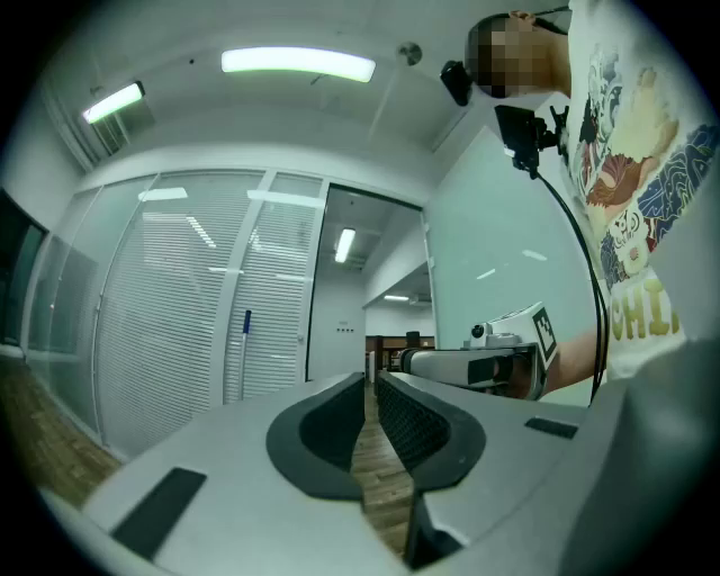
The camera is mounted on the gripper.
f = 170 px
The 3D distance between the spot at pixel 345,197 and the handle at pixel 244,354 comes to 321cm.
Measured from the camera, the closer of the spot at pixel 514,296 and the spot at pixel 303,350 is the spot at pixel 514,296.
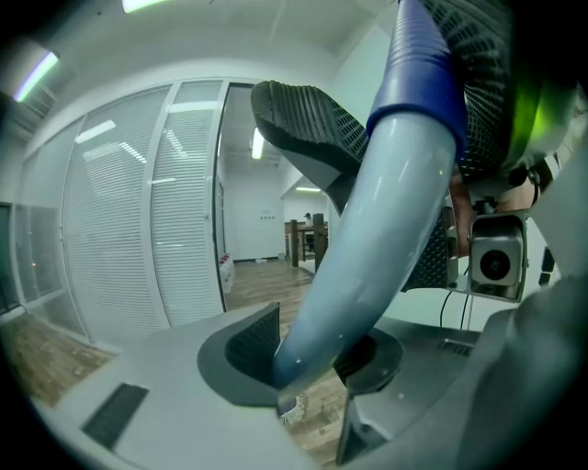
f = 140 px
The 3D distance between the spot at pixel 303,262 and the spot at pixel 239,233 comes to 232cm.
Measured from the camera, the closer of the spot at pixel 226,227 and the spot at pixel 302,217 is the spot at pixel 226,227.
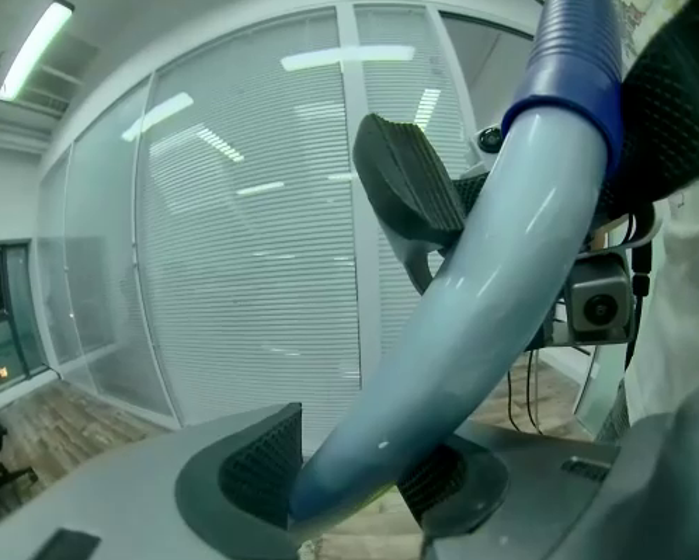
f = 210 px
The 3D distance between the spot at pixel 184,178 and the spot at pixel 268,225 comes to 54cm.
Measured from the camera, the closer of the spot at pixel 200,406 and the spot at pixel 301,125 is the spot at pixel 301,125.
